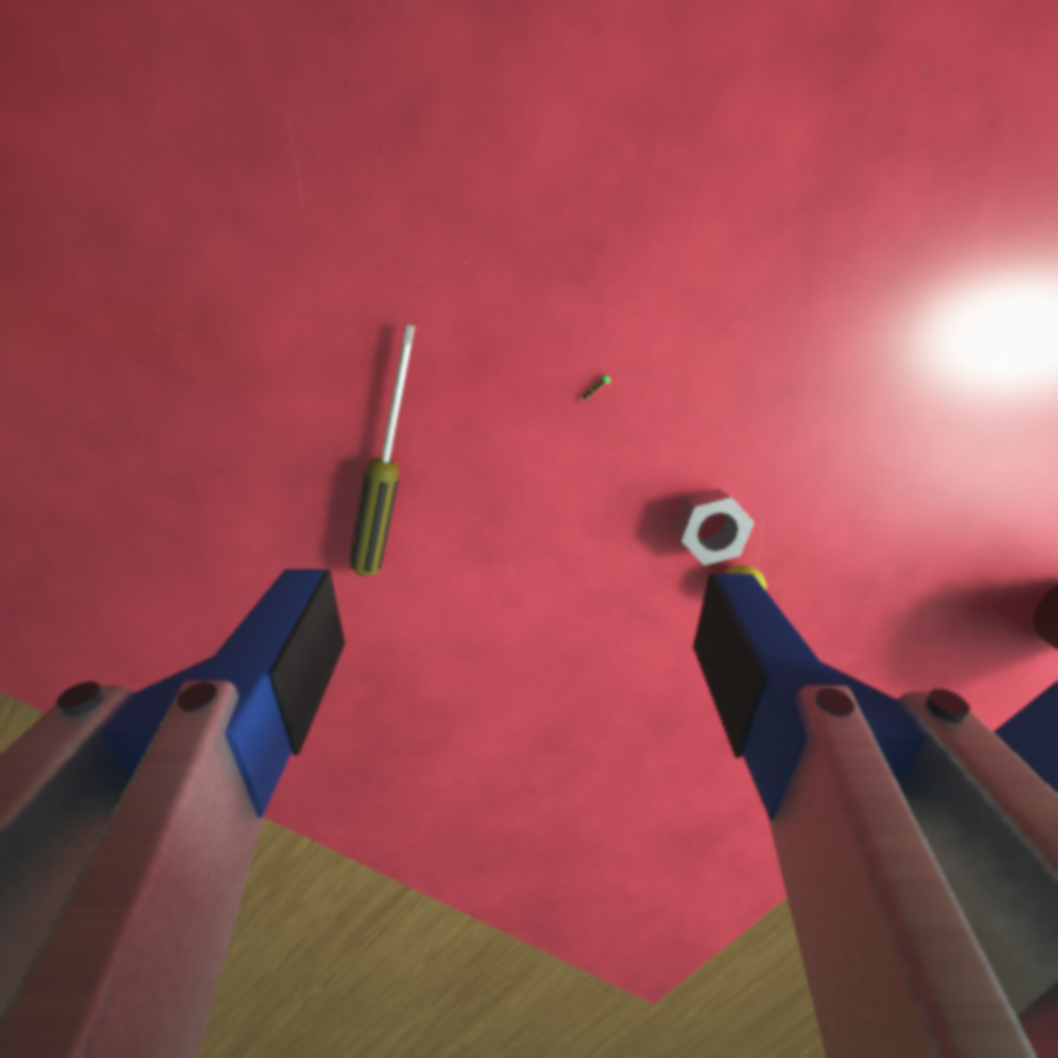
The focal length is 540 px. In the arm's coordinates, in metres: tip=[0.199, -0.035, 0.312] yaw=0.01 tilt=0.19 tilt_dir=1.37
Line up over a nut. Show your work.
Nut: pixel (728, 533)
Spot straight below the gripper: (506, 424)
Error right in the image ~ 0.138 m
Error up in the image ~ -0.064 m
Image right, in the arm's axes = (cos(yaw), sin(yaw)) = (cos(0.01), sin(0.01)) = (1.000, 0.010)
Image up, in the arm's axes = (-sin(yaw), cos(yaw)) = (-0.010, 1.000)
Move = error right * image right + error up * image up = 0.138 * (1.000, 0.010) + (-0.064) * (-0.010, 1.000) = (0.139, -0.063) m
New position = tip + move = (0.199, -0.035) + (0.139, -0.063) = (0.338, -0.098) m
Length of the move = sqrt(0.139**2 + (-0.063)**2) = 0.153 m
Already lined up (within 0.02 m)? 0.153 >= 0.02, so no
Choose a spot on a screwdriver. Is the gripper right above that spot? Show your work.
Screwdriver: pixel (378, 486)
Spot straight below the gripper: (506, 424)
Error right in the image ~ -0.072 m
Error up in the image ~ -0.033 m
Image right, in the arm's axes = (cos(yaw), sin(yaw)) = (cos(0.01), sin(0.01)) = (1.000, 0.010)
Image up, in the arm's axes = (-sin(yaw), cos(yaw)) = (-0.010, 1.000)
Move = error right * image right + error up * image up = -0.072 * (1.000, 0.010) + (-0.033) * (-0.010, 1.000) = (-0.072, -0.034) m
New position = tip + move = (0.199, -0.035) + (-0.072, -0.034) = (0.127, -0.069) m
Length of the move = sqrt((-0.072)**2 + (-0.034)**2) = 0.080 m
Lined up (within 0.02 m)? 0.080 >= 0.02, so no
